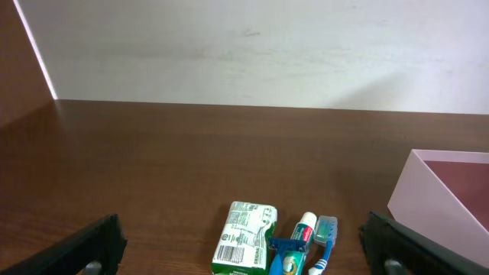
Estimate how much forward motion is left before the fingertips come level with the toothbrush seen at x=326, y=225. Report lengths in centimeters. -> 14.3
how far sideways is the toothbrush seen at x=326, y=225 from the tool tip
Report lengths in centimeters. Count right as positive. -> +9.6
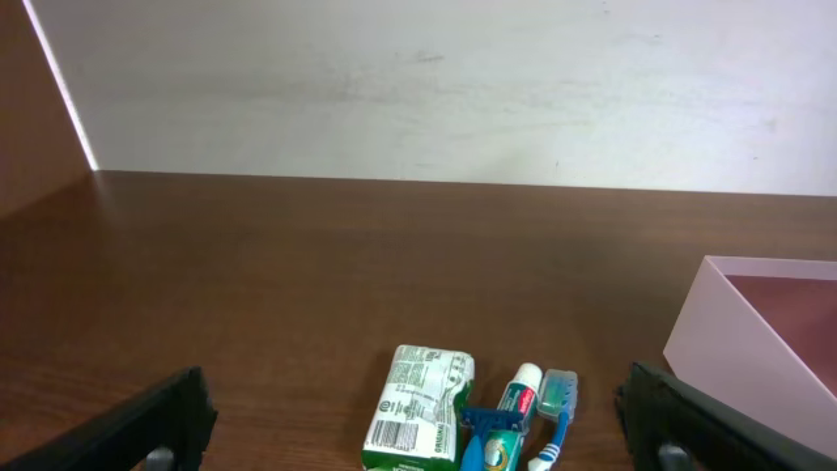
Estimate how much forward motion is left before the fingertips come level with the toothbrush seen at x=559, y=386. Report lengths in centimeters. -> 14.3
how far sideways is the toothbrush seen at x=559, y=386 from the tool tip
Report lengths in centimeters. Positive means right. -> +9.6
